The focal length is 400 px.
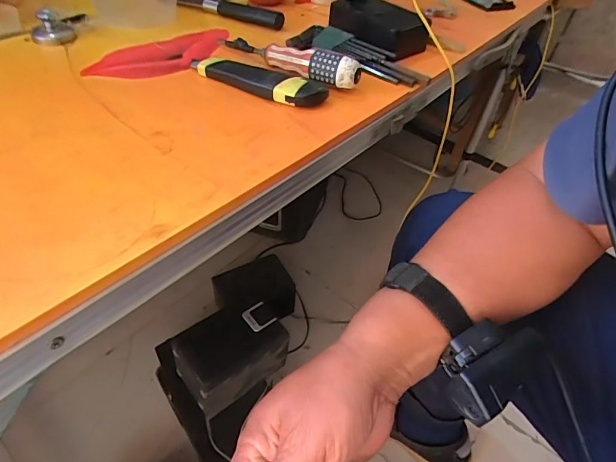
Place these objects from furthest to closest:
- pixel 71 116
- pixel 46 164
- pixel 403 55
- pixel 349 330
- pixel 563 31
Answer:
pixel 563 31, pixel 403 55, pixel 71 116, pixel 46 164, pixel 349 330

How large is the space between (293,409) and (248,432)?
0.04 meters

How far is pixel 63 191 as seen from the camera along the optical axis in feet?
0.92

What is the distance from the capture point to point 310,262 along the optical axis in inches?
38.59

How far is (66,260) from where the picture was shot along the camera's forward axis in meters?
0.24

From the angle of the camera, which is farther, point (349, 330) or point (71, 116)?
point (71, 116)

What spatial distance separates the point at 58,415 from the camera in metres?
0.65

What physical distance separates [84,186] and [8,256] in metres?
0.07

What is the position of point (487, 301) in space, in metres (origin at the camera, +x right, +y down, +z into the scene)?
(0.124, 0.049, 0.272)

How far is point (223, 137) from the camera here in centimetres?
34.9

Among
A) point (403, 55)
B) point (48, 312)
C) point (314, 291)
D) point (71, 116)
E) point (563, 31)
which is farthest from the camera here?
point (563, 31)

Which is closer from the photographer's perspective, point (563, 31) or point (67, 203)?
point (67, 203)

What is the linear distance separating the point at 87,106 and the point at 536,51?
1.20 meters

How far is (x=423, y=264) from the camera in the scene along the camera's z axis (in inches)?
11.37

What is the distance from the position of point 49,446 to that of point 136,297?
555mm

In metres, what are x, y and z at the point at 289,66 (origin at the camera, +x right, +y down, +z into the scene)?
(-0.020, -0.178, 0.430)

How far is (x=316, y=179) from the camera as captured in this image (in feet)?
1.25

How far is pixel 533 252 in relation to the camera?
0.921 ft

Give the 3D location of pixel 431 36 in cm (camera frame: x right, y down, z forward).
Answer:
(15.8, -24.8, 50.6)

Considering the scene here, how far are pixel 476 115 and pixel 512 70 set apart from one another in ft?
0.38

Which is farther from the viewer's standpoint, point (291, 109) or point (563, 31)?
point (563, 31)

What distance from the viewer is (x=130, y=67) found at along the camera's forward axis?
0.42 meters

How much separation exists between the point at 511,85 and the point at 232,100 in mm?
723
